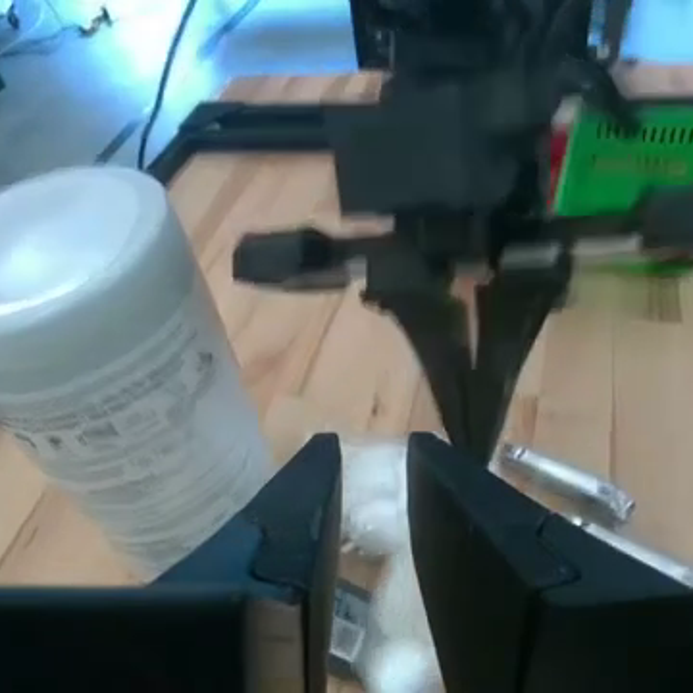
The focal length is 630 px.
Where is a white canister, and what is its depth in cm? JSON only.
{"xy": [60, 310], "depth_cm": 20.6}
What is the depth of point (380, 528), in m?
0.337
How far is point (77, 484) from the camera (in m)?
0.262
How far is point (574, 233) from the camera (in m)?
0.209
